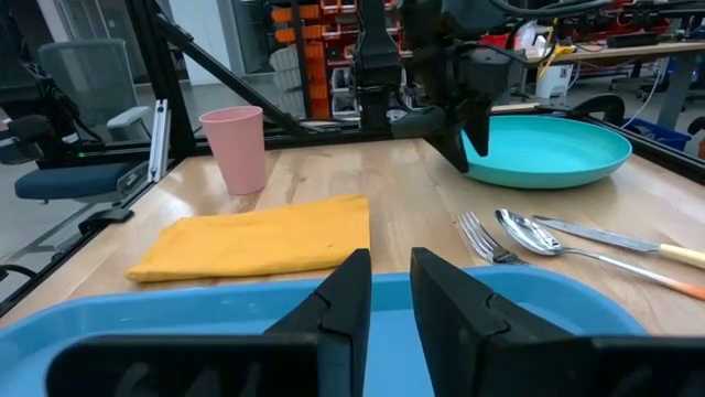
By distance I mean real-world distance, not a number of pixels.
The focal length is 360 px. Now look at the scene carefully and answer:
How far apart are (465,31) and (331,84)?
2.181 m

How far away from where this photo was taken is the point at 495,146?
0.575 m

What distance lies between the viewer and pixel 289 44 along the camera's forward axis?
2.433 m

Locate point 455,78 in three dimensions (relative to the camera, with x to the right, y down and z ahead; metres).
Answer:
(0.113, -0.136, 0.399)

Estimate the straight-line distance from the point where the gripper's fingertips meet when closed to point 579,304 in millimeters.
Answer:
207

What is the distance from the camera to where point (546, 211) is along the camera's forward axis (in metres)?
0.393

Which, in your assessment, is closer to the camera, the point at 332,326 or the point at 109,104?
the point at 332,326

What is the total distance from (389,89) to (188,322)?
499 mm

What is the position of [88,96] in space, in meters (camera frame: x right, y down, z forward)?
(-1.387, -0.538, 1.837)

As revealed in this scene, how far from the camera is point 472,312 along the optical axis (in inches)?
2.59

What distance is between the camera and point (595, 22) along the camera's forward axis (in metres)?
2.532

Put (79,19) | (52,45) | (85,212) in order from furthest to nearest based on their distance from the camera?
(79,19), (85,212), (52,45)

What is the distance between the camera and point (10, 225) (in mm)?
2359

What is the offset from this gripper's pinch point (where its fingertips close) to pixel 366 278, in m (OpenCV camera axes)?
(-0.008, 0.000, -0.025)

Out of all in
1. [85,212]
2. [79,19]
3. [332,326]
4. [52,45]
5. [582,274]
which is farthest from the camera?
[79,19]

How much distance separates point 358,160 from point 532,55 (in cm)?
197.2

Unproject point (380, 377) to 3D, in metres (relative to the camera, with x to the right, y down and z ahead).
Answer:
(0.017, 0.114, 0.227)

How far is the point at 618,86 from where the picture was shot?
152.66 inches

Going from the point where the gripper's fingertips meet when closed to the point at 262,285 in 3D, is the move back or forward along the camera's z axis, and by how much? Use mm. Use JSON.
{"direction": "forward", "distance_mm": 177}

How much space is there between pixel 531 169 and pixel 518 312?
1.577ft

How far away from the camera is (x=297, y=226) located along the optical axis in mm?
391

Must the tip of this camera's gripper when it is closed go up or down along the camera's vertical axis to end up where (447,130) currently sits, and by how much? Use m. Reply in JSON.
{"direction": "up", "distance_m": 0.096}

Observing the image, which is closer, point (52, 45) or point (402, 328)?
point (402, 328)

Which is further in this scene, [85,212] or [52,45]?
[85,212]

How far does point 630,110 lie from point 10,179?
5331 millimetres

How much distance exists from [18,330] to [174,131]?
1.453 feet

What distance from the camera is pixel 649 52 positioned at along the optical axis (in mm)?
2102
